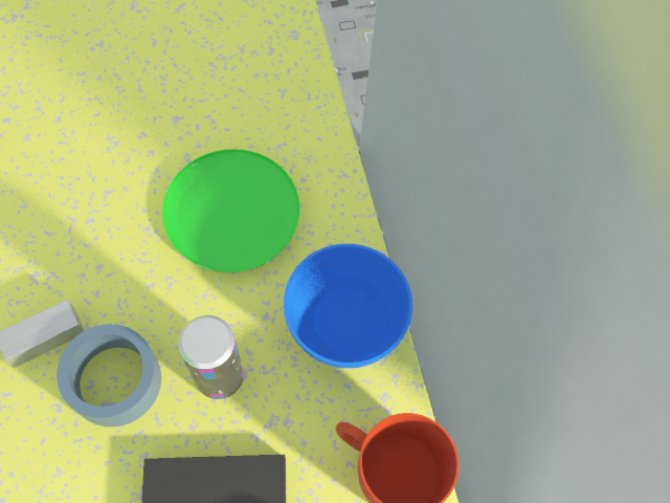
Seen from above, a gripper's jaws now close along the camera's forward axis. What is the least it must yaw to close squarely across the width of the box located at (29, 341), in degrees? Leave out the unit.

29

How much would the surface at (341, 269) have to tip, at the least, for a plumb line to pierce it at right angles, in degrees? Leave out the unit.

56

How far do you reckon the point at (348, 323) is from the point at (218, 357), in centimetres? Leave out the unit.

19.5

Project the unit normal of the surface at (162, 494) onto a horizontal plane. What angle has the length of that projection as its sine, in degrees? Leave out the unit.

0

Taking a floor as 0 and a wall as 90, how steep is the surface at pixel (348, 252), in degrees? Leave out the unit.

80

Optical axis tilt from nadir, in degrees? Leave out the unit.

23

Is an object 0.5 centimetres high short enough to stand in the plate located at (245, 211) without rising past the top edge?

yes

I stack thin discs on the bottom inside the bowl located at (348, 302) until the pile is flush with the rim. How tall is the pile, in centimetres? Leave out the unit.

5.7

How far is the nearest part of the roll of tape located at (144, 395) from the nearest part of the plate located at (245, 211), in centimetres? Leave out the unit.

10.5

